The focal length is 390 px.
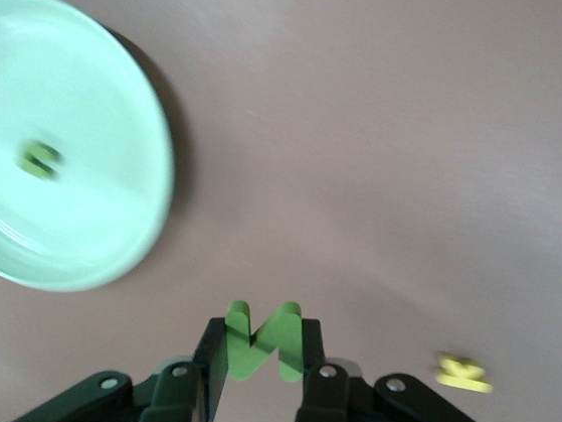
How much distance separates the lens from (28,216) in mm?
299

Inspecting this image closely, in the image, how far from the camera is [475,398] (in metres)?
0.30

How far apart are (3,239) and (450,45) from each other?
347 millimetres

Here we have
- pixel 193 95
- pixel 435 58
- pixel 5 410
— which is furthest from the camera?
pixel 5 410

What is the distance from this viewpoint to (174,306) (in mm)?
309

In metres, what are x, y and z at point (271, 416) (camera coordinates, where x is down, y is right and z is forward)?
(0.171, -0.008, 0.325)

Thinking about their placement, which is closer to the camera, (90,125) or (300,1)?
(300,1)

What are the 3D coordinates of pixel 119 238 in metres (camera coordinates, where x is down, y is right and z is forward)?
(0.020, -0.119, 0.288)

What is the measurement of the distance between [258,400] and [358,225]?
0.561ft

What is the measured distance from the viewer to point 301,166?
10.48 inches

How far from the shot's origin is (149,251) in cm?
29.9

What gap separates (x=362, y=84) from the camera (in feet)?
0.81

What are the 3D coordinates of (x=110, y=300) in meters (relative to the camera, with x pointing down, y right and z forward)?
(0.072, -0.138, 0.315)

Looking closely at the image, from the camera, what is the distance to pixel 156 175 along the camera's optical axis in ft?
0.88

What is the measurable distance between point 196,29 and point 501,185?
224 millimetres

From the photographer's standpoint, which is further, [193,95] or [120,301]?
[120,301]

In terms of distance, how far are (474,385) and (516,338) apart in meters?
0.05

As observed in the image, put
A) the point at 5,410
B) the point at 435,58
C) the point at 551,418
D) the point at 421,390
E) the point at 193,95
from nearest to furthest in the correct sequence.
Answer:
the point at 421,390, the point at 435,58, the point at 193,95, the point at 551,418, the point at 5,410

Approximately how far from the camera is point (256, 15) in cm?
24.5

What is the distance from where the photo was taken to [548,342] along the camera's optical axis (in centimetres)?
27.6

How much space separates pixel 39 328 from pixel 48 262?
0.246ft

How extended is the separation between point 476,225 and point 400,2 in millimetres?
151
